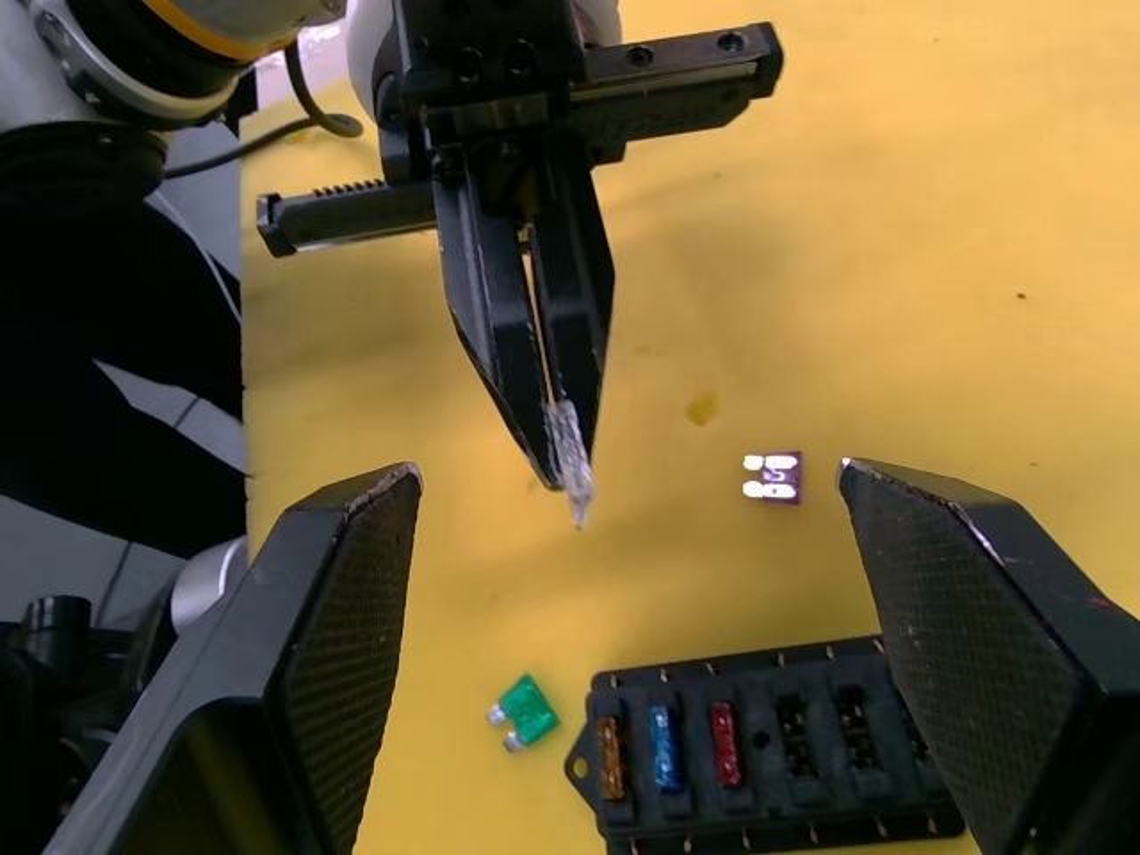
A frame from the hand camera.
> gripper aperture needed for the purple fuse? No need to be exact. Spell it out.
sixteen millimetres
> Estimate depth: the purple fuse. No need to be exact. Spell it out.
two hundred twenty-seven millimetres
